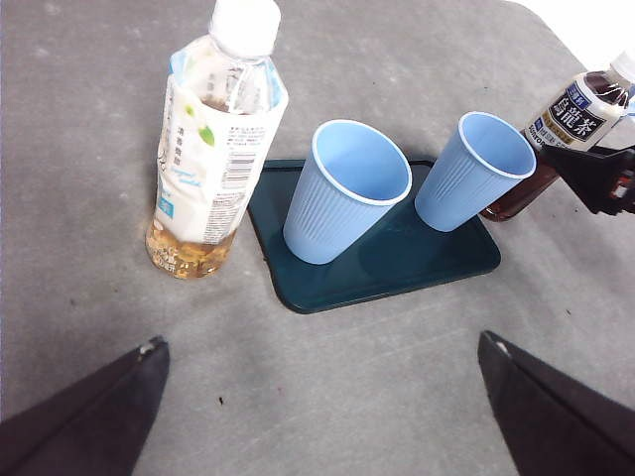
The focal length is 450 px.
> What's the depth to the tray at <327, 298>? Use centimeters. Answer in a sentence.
The z-distance from the camera to the tray at <327, 298> is 38.8 centimeters.
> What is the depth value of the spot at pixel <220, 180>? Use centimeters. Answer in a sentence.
The z-distance from the camera to the spot at pixel <220, 180> is 26.1 centimeters.
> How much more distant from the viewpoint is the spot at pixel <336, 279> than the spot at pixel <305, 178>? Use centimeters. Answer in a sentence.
Behind the spot at pixel <305, 178>, at a greater camera distance, sits the spot at pixel <336, 279>, by 6.2 centimeters.
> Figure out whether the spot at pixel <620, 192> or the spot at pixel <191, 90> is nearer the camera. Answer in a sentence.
Of the spot at pixel <191, 90> and the spot at pixel <620, 192>, nearest the camera position is the spot at pixel <191, 90>.
